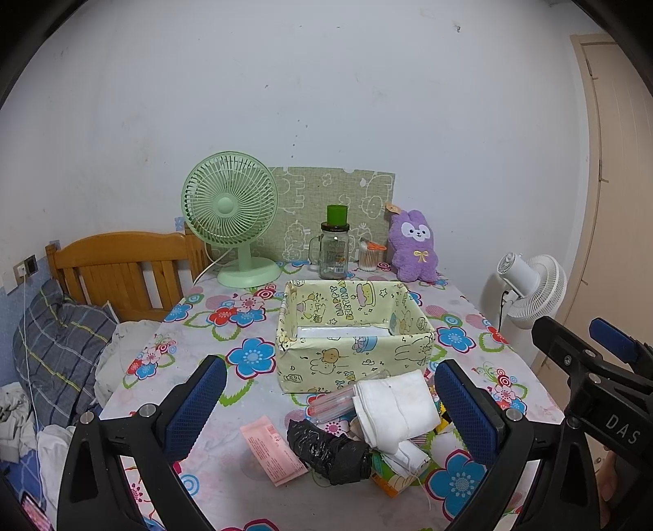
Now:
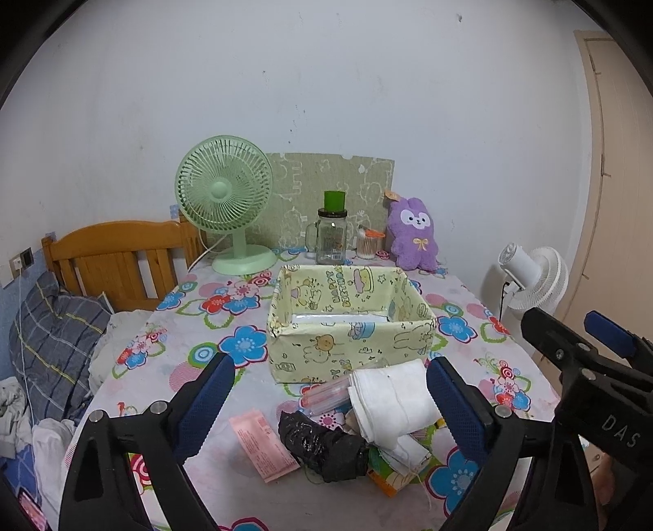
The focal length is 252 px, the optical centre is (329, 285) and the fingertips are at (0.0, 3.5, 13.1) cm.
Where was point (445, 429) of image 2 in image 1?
[445, 434]
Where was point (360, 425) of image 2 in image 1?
[364, 431]
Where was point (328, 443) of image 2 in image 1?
[334, 448]
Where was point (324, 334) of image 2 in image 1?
[330, 348]
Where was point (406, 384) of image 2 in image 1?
[406, 393]
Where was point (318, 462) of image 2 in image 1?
[325, 466]
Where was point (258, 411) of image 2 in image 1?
[267, 420]
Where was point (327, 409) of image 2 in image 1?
[333, 418]
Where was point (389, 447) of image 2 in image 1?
[390, 452]
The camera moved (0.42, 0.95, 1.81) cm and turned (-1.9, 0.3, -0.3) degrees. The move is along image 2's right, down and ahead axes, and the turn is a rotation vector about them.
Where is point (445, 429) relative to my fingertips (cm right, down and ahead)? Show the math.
Same point in image 1: (445, 434)
Lens distortion: too large to triangulate
Estimated depth ≈ 24.0 cm
Right of the camera ≈ 13.8 cm
Down from the camera ≈ 17.0 cm
Offset = (right, down, depth) − fingertips = (13.8, 17.0, 24.0) − (0.0, 3.5, 13.1) = (13.8, 13.5, 10.9) cm
Between the fingers? no
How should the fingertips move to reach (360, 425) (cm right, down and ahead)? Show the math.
Same point in image 1: (364, 431)
Lens distortion: too large to triangulate
Estimated depth ≈ 19.8 cm
Right of the camera ≈ 2.8 cm
Down from the camera ≈ 12.4 cm
Offset = (right, down, depth) − fingertips = (2.8, 12.4, 19.8) − (0.0, 3.5, 13.1) = (2.8, 8.9, 6.7) cm
Between the fingers? no
